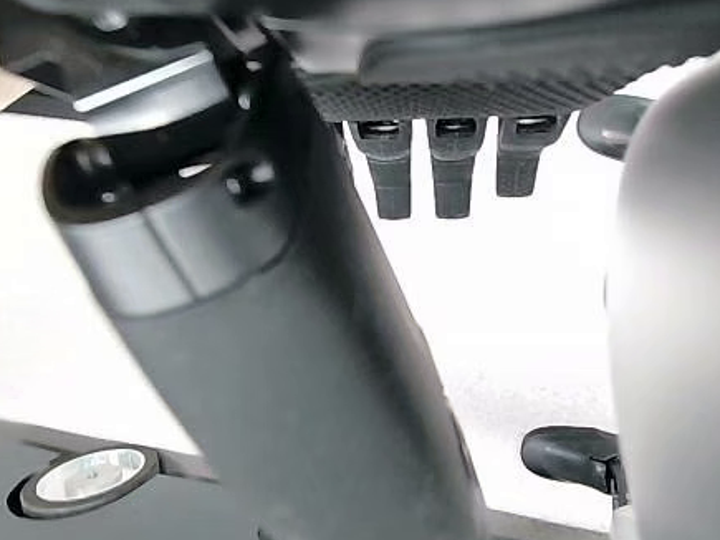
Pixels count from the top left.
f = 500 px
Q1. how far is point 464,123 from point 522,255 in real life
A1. 45.1 centimeters

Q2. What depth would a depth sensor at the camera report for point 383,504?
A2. 6.2 centimeters

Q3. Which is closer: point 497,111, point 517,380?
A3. point 497,111

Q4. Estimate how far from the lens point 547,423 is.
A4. 58.0 centimeters

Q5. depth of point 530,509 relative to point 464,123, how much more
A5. 46.4 centimeters

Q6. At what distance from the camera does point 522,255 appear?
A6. 56.1 centimeters

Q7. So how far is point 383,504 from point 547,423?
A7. 58.2 centimeters

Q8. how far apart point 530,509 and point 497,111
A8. 62.8 centimeters

